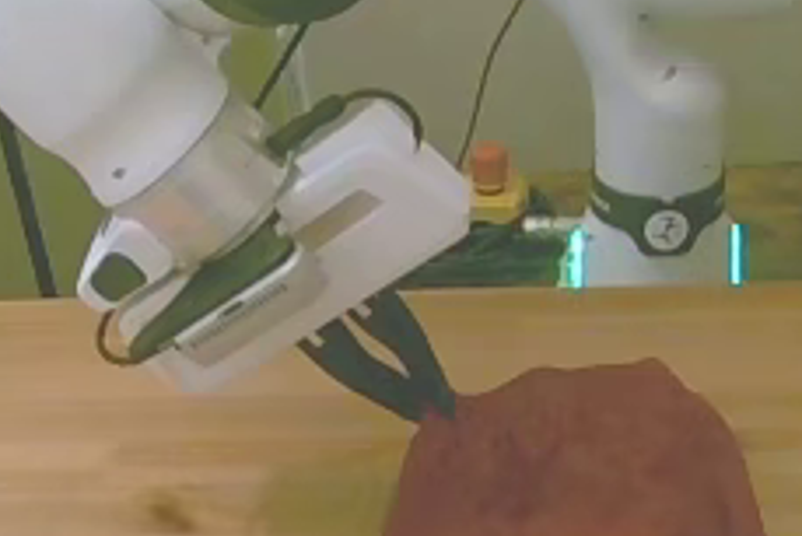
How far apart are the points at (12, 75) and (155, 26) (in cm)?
6.9
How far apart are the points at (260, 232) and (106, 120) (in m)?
0.094
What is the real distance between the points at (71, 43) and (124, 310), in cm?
15.6
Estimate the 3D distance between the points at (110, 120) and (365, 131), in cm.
12.0
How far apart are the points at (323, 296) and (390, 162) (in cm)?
8.9
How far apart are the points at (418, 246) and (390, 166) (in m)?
0.048
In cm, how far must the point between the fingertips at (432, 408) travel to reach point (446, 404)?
1.9
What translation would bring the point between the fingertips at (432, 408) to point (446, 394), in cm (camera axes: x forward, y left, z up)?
-1.7, -0.8, 0.8
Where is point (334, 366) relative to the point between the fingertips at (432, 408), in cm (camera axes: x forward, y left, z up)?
-3.2, 5.3, 2.3
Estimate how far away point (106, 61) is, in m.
0.619
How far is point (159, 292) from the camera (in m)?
0.711
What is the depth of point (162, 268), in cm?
68.8
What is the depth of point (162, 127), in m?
0.641
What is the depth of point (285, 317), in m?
0.731
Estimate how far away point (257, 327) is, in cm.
73.6
